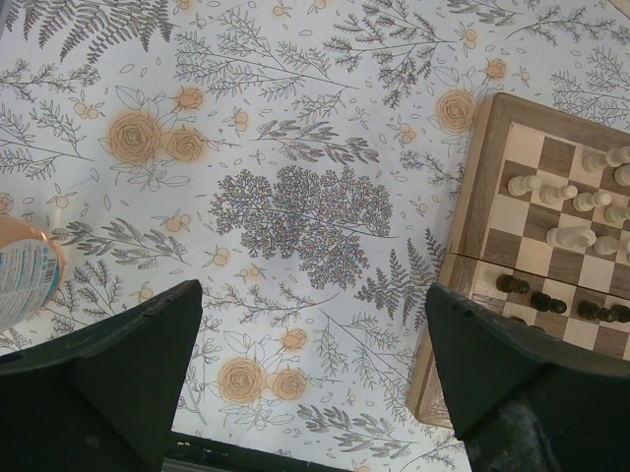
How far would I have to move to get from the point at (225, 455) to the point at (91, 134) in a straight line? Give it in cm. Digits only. 29.0
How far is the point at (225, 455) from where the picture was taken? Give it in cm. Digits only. 32.3
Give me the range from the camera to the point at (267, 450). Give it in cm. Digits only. 32.6
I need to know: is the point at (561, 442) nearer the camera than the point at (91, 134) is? yes
